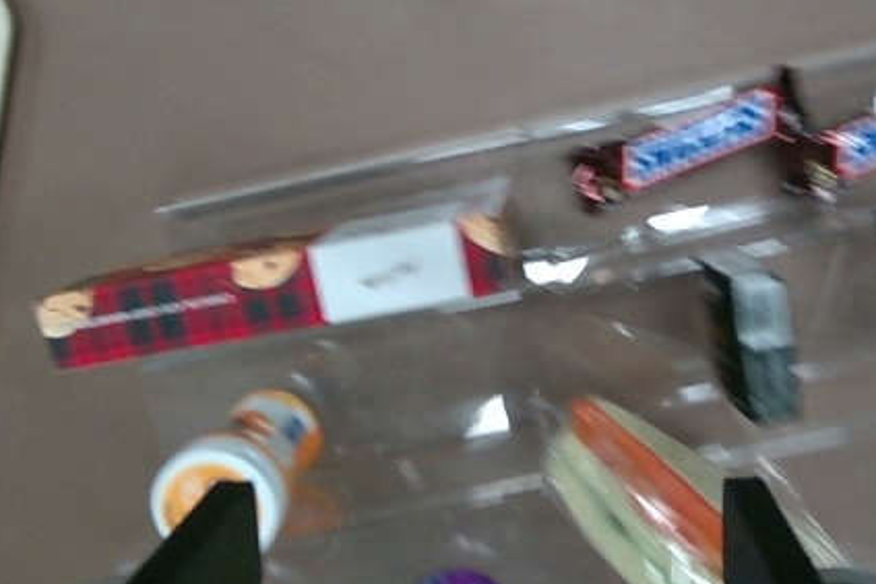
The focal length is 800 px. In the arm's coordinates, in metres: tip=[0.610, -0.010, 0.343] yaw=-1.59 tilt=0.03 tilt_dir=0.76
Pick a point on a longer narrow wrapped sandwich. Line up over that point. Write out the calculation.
Longer narrow wrapped sandwich: at (653, 525)
Spot straight below the gripper: (546, 237)
Error right in the image ≈ 0.047 m
Error up in the image ≈ -0.091 m
Image right, in the arm's axes = (cos(yaw), sin(yaw)) = (cos(-1.59), sin(-1.59)) = (-0.019, -1.000)
Image up, in the arm's axes = (-sin(yaw), cos(yaw)) = (1.000, -0.019)
Move = error right × image right + error up × image up = 0.047 × (-0.019, -1.000) + (-0.091) × (1.000, -0.019) = (-0.092, -0.045) m
New position = tip + move = (0.610, -0.010) + (-0.092, -0.045) = (0.518, -0.055) m
Length of the move = √((-0.092)² + (-0.045)²) = 0.102 m
Already lined up (within 0.02 m)? 0.102 ≥ 0.02, so no
